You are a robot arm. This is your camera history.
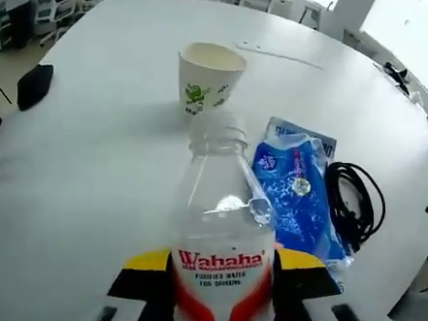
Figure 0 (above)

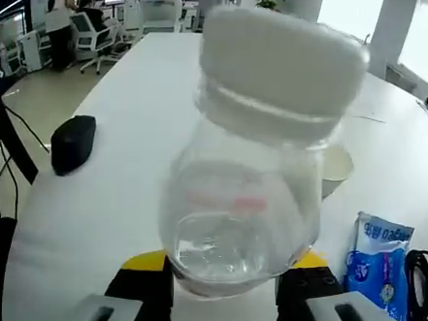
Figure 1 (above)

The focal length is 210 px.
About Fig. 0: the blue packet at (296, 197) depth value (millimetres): 183
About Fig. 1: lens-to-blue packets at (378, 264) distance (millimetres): 131
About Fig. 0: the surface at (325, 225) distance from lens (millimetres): 159
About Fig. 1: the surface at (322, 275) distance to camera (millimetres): 71
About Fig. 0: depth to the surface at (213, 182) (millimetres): 98
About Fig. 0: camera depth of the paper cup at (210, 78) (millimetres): 187
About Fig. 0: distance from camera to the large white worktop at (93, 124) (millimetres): 212
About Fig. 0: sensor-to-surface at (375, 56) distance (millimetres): 1761
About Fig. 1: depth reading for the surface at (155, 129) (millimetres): 277
